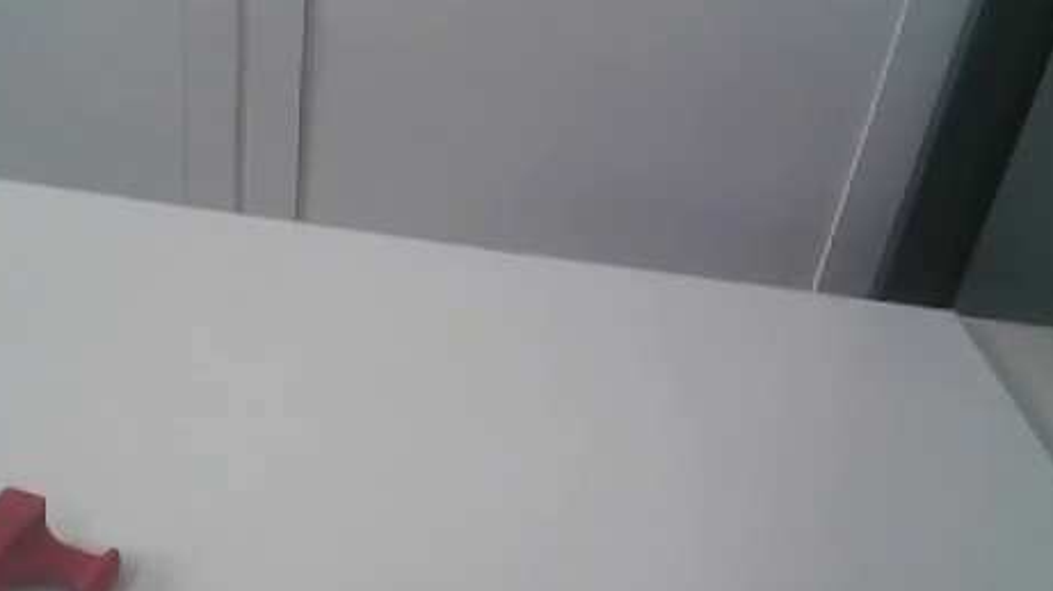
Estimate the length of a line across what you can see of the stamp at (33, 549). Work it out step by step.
True size ≈ 3.5 cm
Edges: (33, 586), (35, 492)
Size in pixels = √((35 - 33)² + (586 - 492)²) = 94 px
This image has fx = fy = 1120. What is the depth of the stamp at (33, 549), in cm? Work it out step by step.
Distance from the camera = focal length × true size / size in pixels = 1120 × 3.5 / 94 = 41.7 cm
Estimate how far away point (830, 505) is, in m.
0.502
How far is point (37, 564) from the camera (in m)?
0.424
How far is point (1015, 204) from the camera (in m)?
0.854
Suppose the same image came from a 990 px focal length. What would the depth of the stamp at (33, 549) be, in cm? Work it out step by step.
Distance from the camera = focal length × true size / size in pixels = 990 × 3.5 / 94 = 36.9 cm
